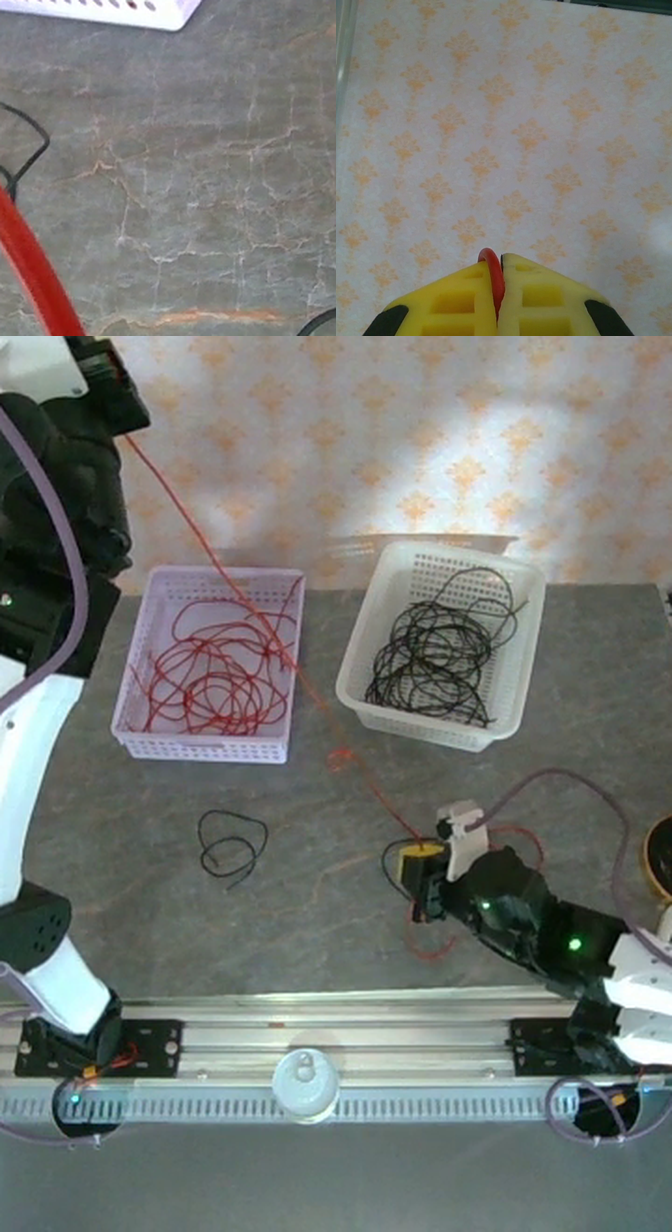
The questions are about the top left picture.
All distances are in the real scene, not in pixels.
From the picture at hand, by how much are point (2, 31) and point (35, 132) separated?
0.130 meters

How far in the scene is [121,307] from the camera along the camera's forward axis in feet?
0.852

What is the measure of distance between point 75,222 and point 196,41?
134 mm

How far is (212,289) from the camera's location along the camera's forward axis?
0.249 metres

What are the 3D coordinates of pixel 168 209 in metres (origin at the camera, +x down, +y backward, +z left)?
(0.021, -0.283, 0.000)

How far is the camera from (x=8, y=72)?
1.332ft

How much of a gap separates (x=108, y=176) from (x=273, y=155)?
89 millimetres

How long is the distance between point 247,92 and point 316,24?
0.186 ft

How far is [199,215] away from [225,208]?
0.013 metres

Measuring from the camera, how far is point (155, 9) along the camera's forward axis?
0.346 metres

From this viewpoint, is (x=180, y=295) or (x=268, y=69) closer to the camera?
(x=180, y=295)

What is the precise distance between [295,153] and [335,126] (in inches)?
0.91

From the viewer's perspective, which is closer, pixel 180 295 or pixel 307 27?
pixel 180 295

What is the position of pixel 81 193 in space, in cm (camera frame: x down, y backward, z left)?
(1.4, -31.1, 4.8)

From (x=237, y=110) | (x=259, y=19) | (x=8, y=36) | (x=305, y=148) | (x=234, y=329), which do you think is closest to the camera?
(x=234, y=329)

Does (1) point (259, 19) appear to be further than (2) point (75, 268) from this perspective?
Yes

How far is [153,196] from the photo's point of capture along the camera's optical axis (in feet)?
0.954

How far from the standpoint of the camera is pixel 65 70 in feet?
1.248

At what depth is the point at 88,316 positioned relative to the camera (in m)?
0.263

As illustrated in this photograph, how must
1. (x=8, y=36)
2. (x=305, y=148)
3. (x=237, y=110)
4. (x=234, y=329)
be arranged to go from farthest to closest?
(x=8, y=36), (x=237, y=110), (x=305, y=148), (x=234, y=329)

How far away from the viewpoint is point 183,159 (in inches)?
11.74

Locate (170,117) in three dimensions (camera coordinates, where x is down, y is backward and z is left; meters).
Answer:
(-0.028, -0.320, -0.001)

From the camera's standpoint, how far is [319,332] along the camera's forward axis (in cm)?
22.3
